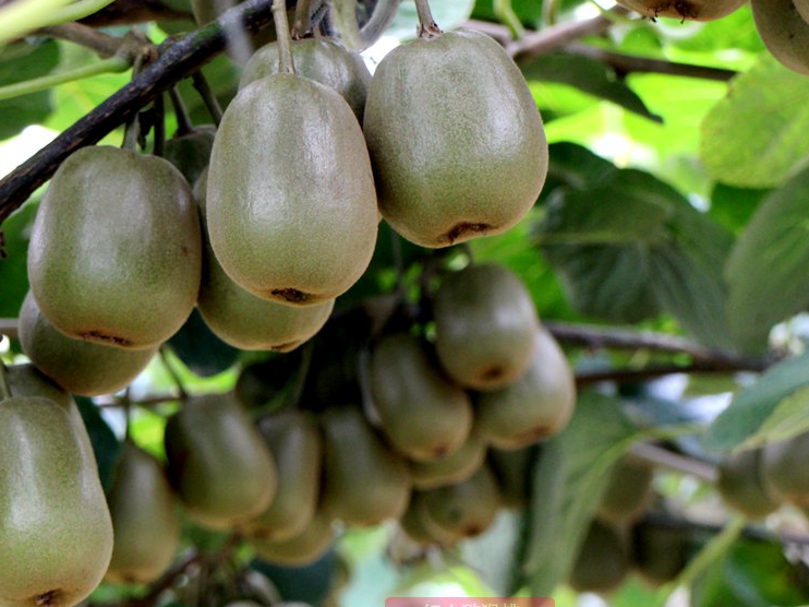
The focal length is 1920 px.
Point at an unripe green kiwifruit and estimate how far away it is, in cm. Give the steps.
Location: (291, 192)
Edges: (281, 74), (302, 305)
Apparent size = sqrt((302 - 281)^2 + (305 - 74)^2) = 232 px
Actual size ≈ 5.9 cm
Depth = focal length * actual size / apparent size = 1920 * 5.9 / 232 = 48.8 cm
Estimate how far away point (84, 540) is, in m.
0.522
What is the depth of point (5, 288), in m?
0.772
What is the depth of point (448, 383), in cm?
75.1
